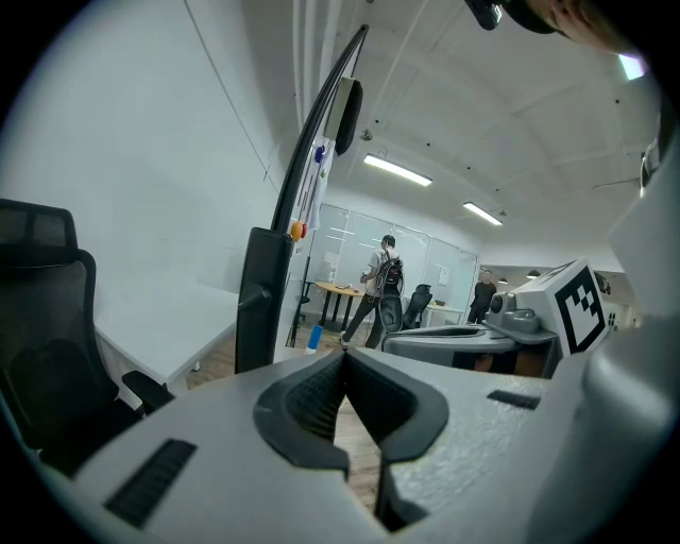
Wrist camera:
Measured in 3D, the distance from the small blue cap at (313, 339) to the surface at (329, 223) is 11 feet.
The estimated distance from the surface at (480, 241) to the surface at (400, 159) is 12 feet.
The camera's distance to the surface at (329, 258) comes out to 11 feet.
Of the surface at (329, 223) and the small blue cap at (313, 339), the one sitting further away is the surface at (329, 223).
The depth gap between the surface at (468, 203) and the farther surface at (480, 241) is 4 feet.
